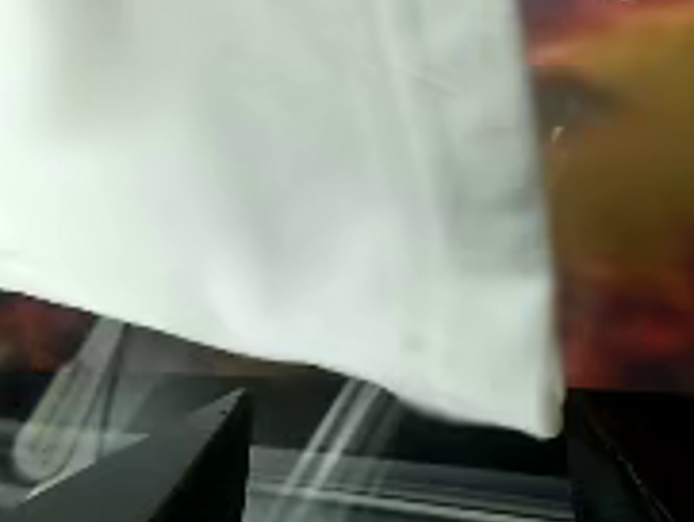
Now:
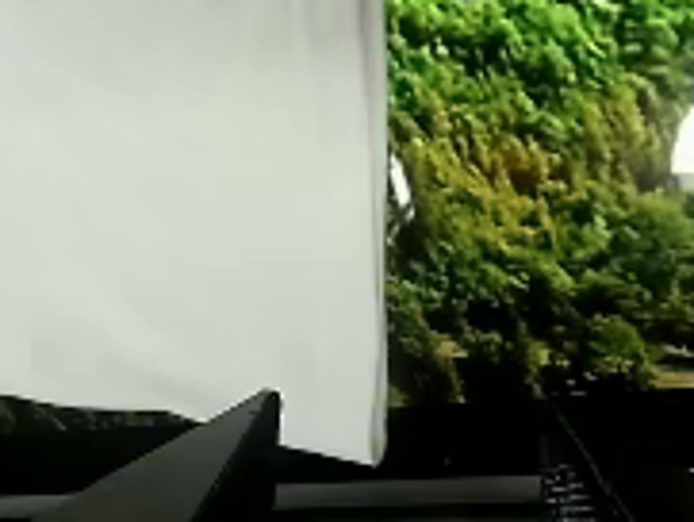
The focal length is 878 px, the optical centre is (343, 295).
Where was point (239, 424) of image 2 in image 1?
on the gripper
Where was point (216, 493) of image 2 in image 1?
on the gripper
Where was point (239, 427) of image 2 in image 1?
on the gripper
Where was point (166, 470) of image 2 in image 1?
on the gripper
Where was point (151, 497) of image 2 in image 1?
on the gripper
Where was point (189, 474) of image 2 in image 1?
on the gripper
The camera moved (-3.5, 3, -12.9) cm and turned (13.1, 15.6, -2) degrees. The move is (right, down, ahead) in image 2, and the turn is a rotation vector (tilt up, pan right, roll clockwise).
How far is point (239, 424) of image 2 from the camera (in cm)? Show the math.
Same point in image 1: it moves with the camera, so can't triangulate
Depth ≈ 15.7 cm
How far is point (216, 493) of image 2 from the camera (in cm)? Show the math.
Same point in image 1: it moves with the camera, so can't triangulate
Depth ≈ 13.4 cm
